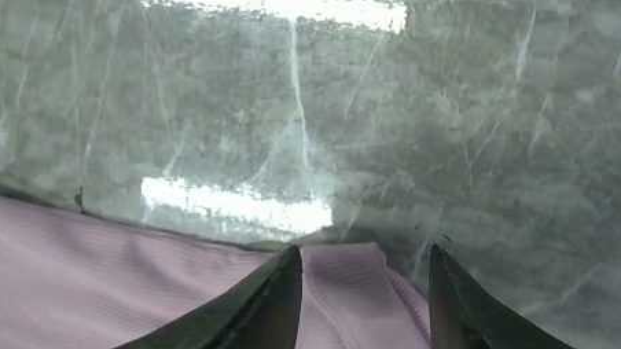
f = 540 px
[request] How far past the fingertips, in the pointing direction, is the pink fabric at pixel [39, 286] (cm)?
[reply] Approximately 1.9 cm.
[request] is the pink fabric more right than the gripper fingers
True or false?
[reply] False.
